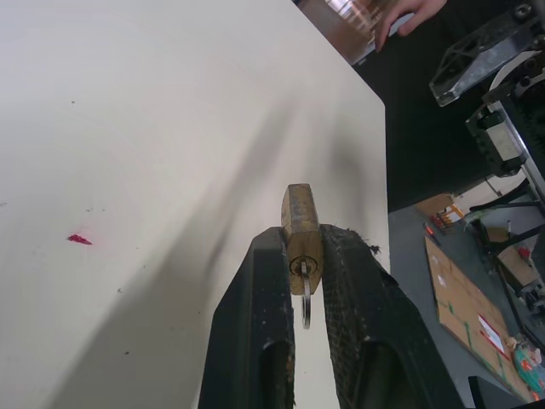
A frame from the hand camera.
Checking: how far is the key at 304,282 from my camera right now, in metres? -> Its depth is about 0.096 metres.
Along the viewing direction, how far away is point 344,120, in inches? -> Somewhere near 14.9 inches.
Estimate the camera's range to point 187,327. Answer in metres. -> Roughly 0.134 metres from the viewpoint.
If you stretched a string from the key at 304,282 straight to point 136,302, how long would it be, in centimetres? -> Roughly 6.9 centimetres in a straight line.
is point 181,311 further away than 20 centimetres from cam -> No
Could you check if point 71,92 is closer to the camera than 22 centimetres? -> Yes
